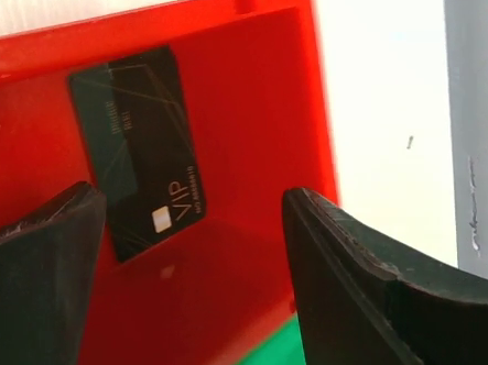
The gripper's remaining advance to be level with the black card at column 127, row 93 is 68 millimeters.
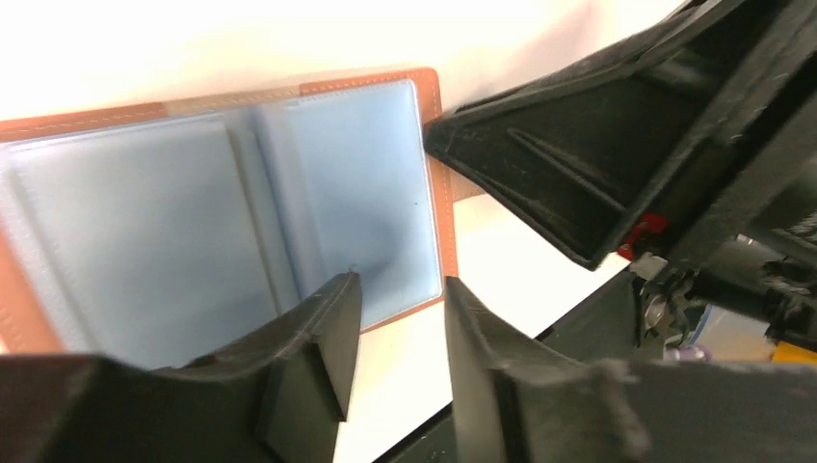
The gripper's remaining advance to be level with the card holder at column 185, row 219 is 7 millimeters.
